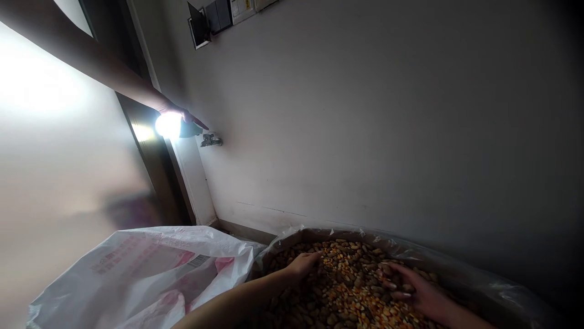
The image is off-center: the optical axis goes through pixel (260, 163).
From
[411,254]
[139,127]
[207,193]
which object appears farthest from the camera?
[207,193]

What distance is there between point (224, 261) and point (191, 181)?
478mm

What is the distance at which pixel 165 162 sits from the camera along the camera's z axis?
25.84 inches

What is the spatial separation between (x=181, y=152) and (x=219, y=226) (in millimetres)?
651

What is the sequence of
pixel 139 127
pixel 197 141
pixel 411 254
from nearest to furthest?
pixel 411 254, pixel 139 127, pixel 197 141

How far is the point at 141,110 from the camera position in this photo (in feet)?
1.849

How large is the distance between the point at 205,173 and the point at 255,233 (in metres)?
0.505

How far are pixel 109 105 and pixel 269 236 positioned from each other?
3.224 feet

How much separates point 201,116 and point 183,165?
0.316 meters

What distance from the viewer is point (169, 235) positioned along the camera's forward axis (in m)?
0.395

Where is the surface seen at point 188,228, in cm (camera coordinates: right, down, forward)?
(-22.5, 27.2, 45.2)

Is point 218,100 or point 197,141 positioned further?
point 197,141

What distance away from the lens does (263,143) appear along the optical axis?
59.8 cm

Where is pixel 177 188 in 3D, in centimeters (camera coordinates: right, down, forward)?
(-40.7, 16.8, 70.8)

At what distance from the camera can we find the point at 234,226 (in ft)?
2.725

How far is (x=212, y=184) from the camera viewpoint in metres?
0.797

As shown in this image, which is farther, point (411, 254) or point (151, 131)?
point (151, 131)

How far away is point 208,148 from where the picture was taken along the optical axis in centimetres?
70.8

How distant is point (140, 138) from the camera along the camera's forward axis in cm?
58.9

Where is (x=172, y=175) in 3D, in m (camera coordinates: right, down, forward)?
(-0.417, 0.079, 0.684)

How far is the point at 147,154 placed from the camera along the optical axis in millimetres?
614

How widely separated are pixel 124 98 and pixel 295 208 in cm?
86.5
